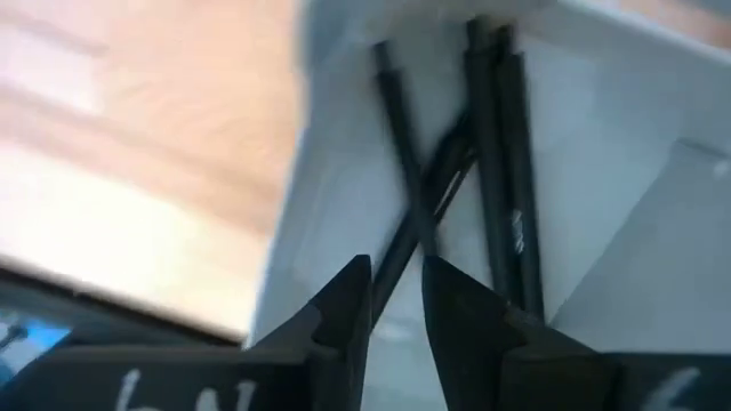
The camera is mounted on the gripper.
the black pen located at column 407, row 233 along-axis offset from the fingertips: 43 millimetres
